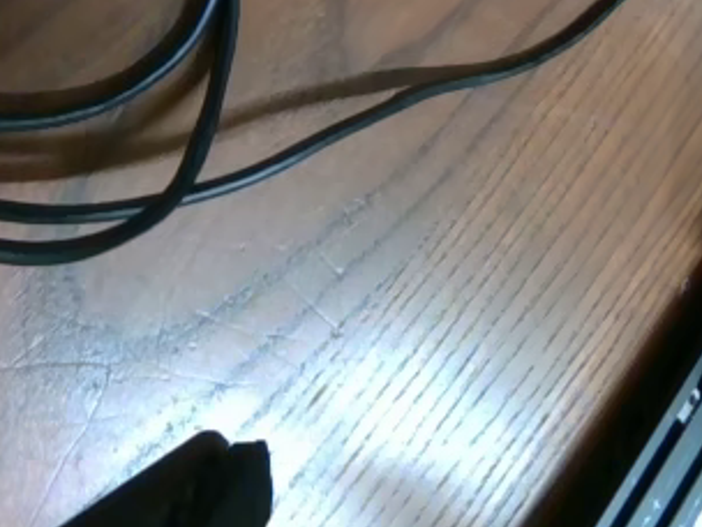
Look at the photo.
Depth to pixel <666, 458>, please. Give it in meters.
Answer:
0.264
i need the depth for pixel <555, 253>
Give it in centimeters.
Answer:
25.5
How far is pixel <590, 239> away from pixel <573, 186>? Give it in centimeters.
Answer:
2.1
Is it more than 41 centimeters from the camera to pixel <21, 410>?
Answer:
No
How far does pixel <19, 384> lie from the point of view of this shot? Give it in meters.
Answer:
0.199
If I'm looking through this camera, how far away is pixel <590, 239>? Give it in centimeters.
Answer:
26.0
